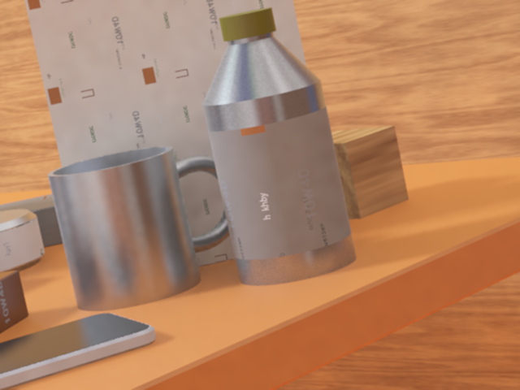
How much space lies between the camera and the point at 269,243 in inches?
36.49

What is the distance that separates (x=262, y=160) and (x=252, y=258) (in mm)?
57

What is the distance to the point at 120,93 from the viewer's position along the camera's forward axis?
1010 mm

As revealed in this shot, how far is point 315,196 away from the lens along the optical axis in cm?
92.6

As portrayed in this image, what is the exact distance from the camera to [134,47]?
1008mm

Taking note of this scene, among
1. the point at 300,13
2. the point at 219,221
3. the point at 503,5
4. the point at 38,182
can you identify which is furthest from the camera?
the point at 38,182

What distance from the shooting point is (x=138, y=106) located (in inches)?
39.86

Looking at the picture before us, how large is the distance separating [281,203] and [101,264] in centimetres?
11.0

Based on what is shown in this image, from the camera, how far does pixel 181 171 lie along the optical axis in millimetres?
987

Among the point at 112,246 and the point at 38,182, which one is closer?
the point at 112,246

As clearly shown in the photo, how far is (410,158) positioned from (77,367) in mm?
723

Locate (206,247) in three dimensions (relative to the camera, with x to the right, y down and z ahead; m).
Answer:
(-0.031, 0.031, 0.996)

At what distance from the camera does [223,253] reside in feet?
3.376

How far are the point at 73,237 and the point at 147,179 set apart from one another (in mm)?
54

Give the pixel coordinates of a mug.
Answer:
[130,227]

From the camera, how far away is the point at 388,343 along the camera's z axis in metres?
1.582

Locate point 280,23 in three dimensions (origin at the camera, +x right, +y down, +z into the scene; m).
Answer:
(0.012, -0.103, 1.015)

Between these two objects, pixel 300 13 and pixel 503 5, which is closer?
pixel 503 5
